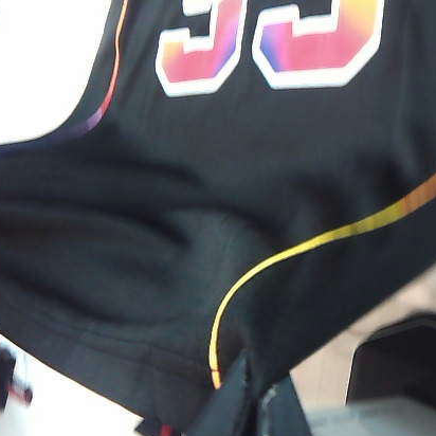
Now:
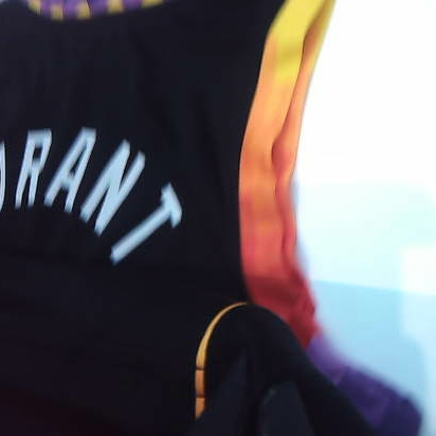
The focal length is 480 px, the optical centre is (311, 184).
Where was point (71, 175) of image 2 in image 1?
out of view
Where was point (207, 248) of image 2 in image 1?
out of view
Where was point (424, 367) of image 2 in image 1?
out of view
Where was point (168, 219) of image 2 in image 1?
out of view
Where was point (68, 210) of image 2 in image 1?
out of view
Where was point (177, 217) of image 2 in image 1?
out of view
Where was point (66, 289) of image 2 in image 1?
out of view
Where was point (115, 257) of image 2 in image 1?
out of view
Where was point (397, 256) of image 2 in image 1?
out of view
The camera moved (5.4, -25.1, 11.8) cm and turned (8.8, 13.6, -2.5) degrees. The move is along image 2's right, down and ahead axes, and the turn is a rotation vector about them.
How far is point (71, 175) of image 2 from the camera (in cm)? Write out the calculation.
Same point in image 1: out of view, so can't triangulate
Estimated depth ≈ 26.6 cm
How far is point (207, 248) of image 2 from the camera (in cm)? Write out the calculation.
Same point in image 1: out of view, so can't triangulate
Estimated depth ≈ 21.8 cm
